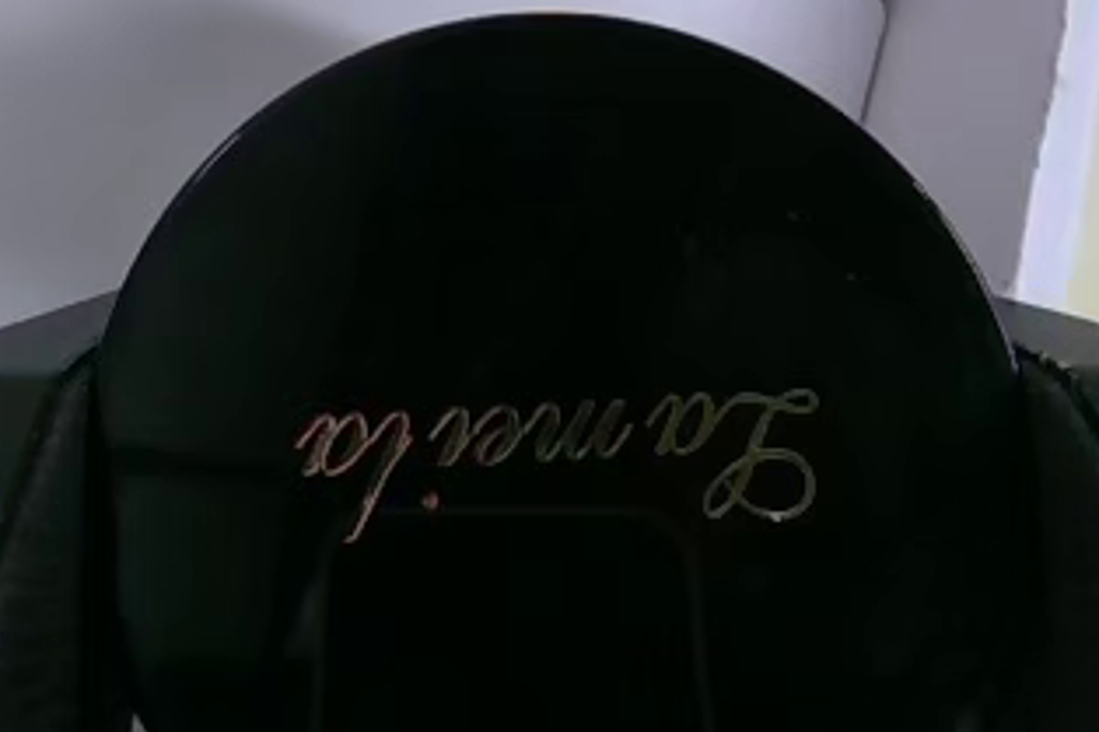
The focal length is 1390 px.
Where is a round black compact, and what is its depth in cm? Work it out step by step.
Location: (572, 502)
Endpoints: (116, 545), (1017, 445)
Span in the image = sqrt((1017 - 116)**2 + (545 - 445)**2) = 907 px
Real span ~ 4.9 cm
Depth = focal length * real span / span in the image = 1390 * 4.9 / 907 = 7.5 cm
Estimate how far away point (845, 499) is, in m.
0.074
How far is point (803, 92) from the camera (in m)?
0.077
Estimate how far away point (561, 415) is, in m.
0.074
